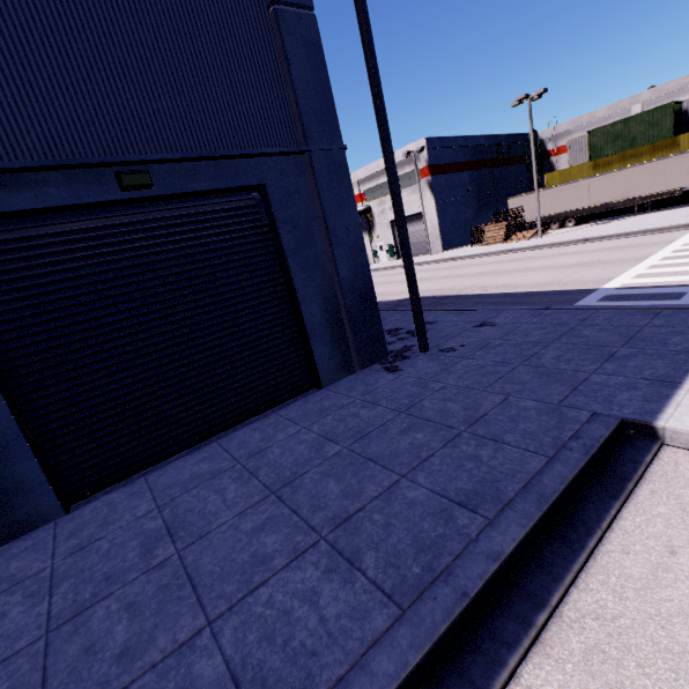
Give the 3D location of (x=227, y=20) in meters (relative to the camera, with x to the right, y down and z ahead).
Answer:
(-2.09, -5.79, 6.81)

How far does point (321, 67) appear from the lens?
7.73 meters

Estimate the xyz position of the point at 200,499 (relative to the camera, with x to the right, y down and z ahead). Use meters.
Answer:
(-2.03, 2.20, 5.22)

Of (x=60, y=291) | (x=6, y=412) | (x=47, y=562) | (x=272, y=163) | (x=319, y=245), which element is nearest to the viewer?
(x=47, y=562)

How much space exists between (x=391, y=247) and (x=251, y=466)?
41.4m

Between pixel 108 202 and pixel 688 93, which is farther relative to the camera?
pixel 688 93

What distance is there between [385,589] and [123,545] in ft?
11.5

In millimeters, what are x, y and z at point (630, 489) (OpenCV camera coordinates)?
(3036, 1539, 3815)

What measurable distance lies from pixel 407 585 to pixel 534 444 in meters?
2.49

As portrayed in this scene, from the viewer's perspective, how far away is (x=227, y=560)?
157 inches

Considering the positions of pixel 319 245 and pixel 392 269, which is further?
pixel 392 269

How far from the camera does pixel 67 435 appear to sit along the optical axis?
6.09 metres

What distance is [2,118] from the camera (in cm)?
520

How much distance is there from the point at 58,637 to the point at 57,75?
23.2ft

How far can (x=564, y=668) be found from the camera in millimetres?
2530

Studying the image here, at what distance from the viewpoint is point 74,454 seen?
6160mm

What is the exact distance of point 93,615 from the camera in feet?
12.1

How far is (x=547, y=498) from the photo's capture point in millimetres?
3670

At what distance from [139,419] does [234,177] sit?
15.6 feet

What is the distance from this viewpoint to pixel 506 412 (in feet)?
18.0

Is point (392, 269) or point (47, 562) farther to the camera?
point (392, 269)

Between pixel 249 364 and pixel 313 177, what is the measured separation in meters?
4.15

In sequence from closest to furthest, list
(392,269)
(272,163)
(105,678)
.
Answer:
(105,678) < (272,163) < (392,269)
